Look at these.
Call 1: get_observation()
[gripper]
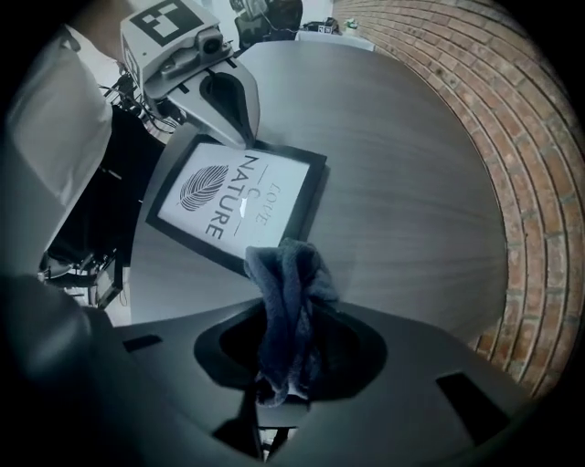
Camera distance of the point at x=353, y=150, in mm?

167 millimeters

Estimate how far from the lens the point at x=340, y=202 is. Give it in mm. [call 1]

151 millimeters

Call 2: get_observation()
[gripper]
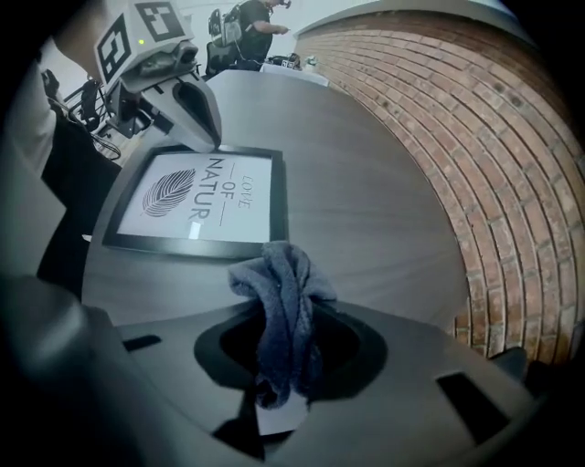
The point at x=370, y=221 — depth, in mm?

189 millimeters

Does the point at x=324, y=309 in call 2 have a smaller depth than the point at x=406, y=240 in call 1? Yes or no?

yes

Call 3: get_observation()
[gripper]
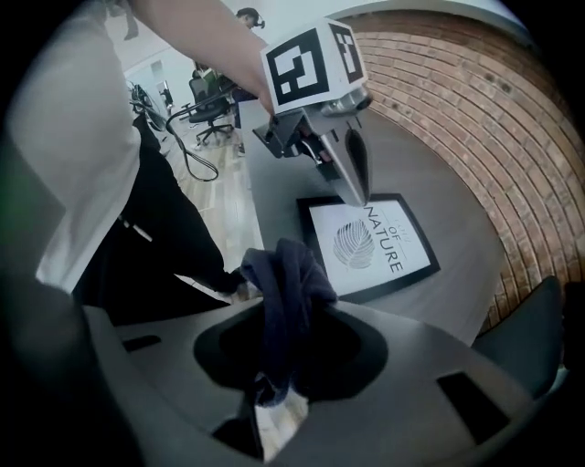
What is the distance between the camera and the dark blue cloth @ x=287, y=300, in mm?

89 millimeters

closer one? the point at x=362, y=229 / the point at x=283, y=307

the point at x=283, y=307

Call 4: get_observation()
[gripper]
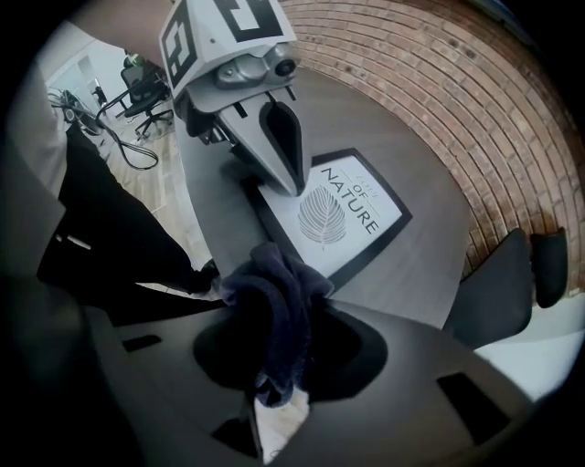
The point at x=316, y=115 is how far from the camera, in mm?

261 millimeters

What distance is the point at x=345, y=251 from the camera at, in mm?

145 millimeters

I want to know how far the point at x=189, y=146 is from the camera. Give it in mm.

173 millimeters

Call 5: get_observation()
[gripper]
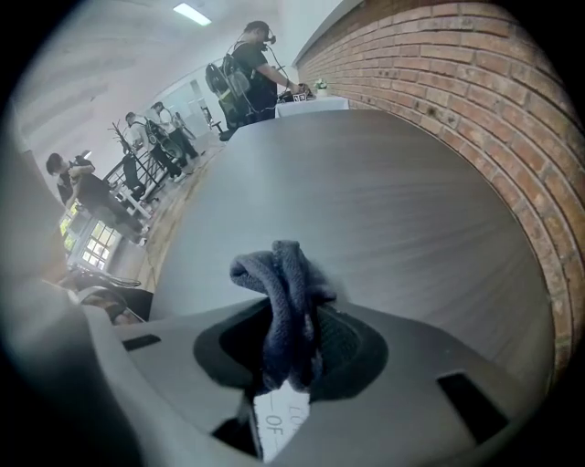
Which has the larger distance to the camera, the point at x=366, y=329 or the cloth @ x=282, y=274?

the cloth @ x=282, y=274

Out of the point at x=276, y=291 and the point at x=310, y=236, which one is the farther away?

the point at x=310, y=236

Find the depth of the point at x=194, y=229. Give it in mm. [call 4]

848 millimeters

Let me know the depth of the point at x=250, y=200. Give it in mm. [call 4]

151 millimeters

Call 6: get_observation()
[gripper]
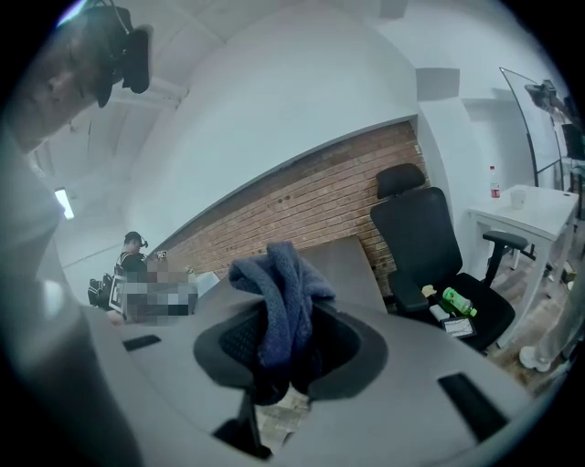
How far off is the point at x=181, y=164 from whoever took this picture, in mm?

1177 millimeters

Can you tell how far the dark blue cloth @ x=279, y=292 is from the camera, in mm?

83 millimeters

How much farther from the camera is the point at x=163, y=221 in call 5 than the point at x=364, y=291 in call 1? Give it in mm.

1404 millimeters

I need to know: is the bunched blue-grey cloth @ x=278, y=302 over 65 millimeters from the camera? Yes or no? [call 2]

yes

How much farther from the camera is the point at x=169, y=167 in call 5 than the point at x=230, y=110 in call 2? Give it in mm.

1858 millimeters

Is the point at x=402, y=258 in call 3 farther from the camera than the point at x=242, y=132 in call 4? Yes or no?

yes

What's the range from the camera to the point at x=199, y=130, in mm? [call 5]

3079 millimeters

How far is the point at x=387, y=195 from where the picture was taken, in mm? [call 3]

232 millimeters

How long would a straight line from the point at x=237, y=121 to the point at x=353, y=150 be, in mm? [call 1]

153 millimeters

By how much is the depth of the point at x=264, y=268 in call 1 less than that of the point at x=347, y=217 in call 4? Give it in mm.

65 millimeters

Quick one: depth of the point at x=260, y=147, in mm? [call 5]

364 millimeters

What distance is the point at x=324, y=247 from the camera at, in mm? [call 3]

176 millimeters

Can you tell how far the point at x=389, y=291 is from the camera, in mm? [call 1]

128 millimeters

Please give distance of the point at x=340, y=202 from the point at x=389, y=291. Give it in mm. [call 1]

117 millimeters

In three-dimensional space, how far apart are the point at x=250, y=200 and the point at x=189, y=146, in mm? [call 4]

157 millimeters

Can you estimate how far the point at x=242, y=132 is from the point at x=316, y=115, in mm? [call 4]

274 millimeters

